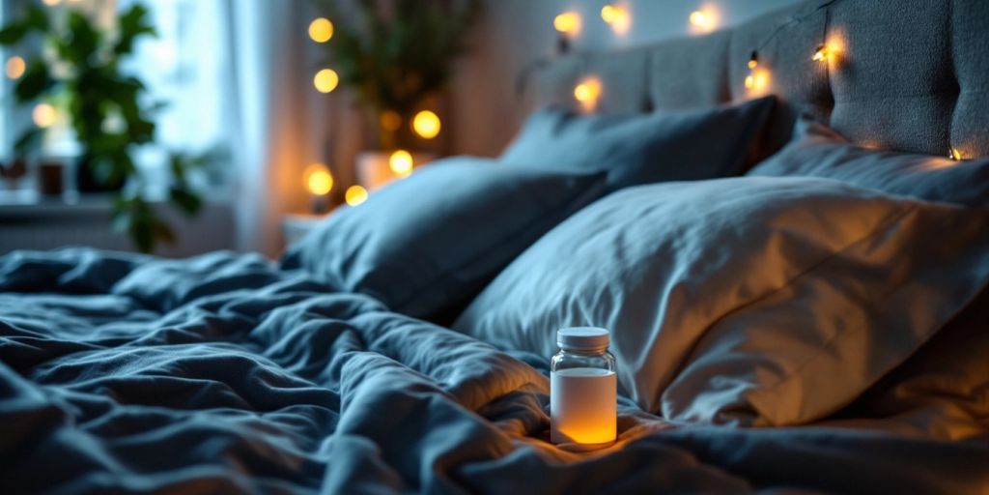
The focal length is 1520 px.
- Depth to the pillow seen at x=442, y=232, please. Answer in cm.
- Around 237.0 centimeters.
